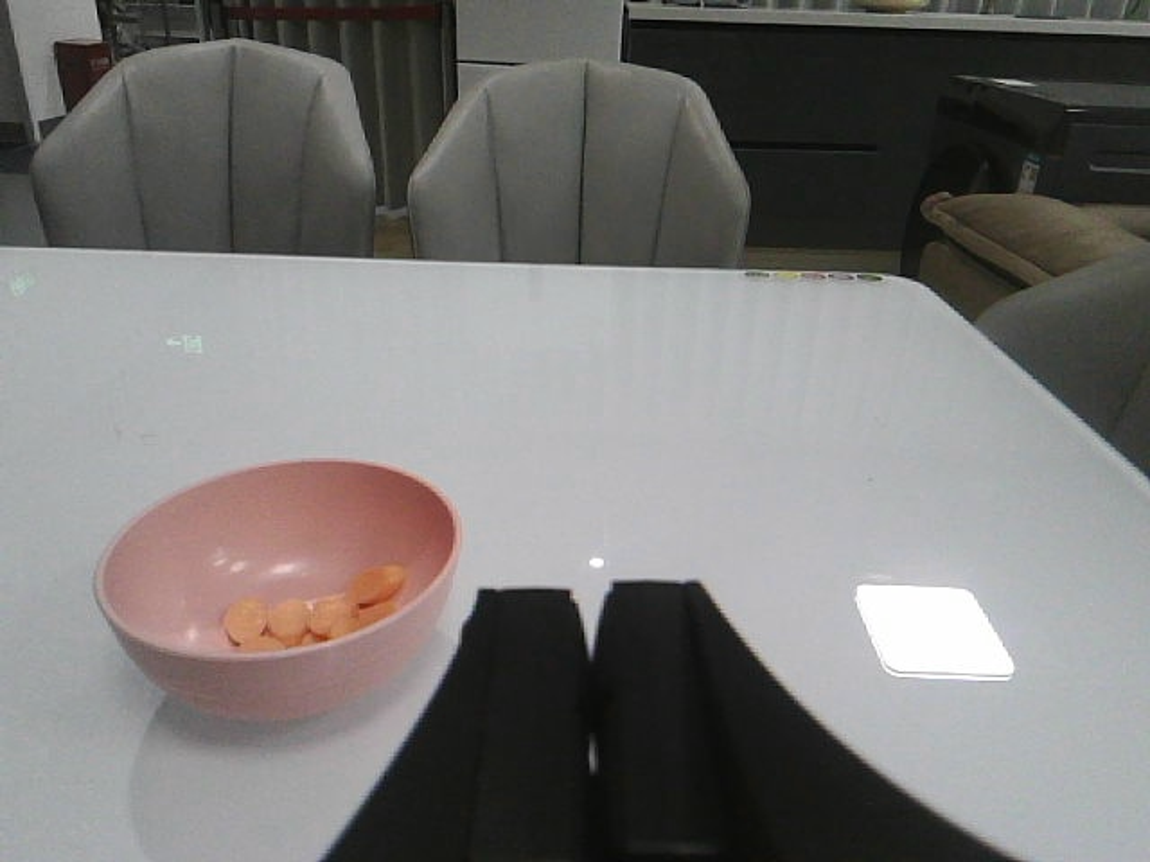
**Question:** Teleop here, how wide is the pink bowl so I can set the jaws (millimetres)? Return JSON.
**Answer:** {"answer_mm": 124}

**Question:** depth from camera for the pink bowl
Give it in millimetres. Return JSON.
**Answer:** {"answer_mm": 401}

